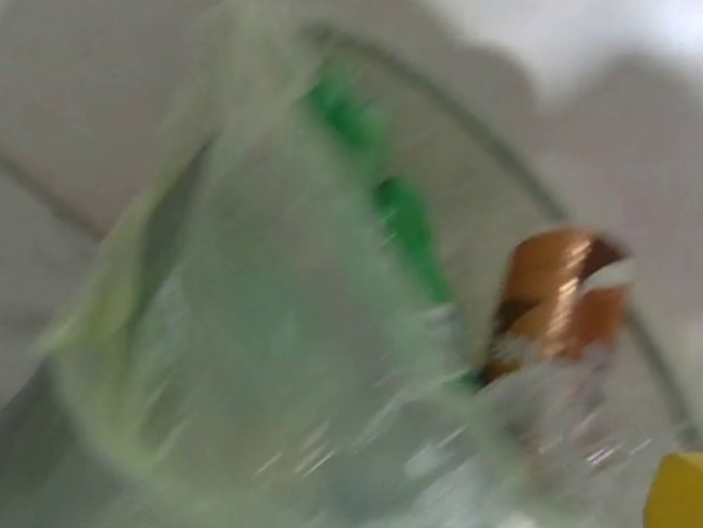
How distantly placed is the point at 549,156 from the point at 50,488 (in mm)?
354

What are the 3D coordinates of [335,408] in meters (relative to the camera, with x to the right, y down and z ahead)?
(-0.004, 0.034, 0.162)

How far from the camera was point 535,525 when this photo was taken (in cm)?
16.5

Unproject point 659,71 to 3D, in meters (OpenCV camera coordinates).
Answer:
(0.181, -0.114, 0.425)

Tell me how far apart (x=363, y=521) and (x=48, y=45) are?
412 millimetres

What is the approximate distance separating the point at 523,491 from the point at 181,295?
0.10 meters

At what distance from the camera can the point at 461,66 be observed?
435 mm

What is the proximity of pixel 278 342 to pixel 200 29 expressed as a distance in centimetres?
33.1

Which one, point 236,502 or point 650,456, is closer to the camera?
point 236,502

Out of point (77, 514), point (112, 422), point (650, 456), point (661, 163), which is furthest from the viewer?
point (661, 163)

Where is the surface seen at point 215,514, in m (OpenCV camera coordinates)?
(-0.041, 0.075, 0.204)

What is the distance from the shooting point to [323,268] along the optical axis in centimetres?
16.0

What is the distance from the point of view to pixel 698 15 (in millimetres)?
405

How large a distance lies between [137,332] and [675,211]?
1.264 feet

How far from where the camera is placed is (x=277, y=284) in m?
0.17

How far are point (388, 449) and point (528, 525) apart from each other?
0.124 ft

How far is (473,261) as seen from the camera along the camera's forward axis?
1.312ft

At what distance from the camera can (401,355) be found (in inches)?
6.10

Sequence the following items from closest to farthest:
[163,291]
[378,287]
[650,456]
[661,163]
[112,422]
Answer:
[378,287] → [163,291] → [112,422] → [650,456] → [661,163]

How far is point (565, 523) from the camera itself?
0.554ft

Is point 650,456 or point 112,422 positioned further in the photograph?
point 650,456

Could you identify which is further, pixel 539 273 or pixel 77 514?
pixel 539 273

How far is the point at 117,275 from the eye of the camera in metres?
0.25
